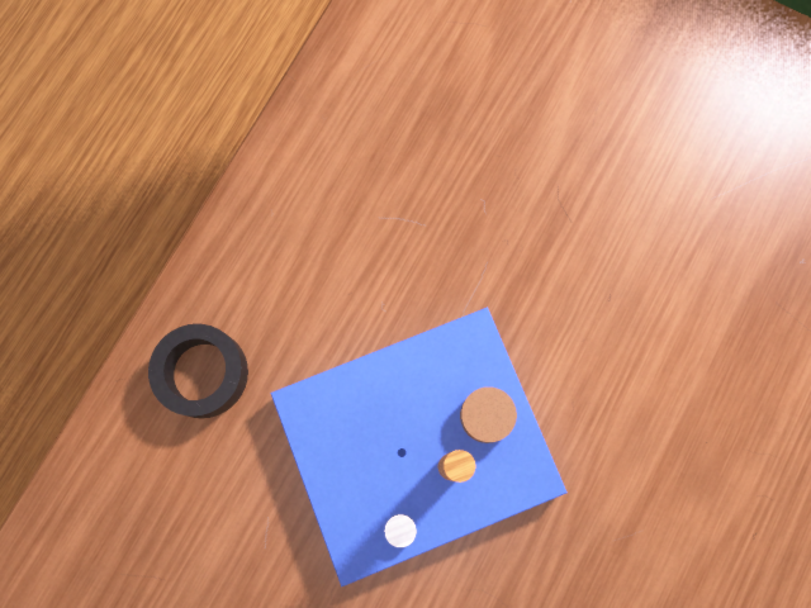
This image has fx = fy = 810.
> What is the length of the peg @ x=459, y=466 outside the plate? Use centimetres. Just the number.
6.8
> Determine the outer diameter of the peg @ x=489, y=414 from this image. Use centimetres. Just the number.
2.7
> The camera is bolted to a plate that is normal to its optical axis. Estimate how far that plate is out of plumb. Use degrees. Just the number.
78
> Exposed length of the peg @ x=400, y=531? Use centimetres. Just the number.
0.8
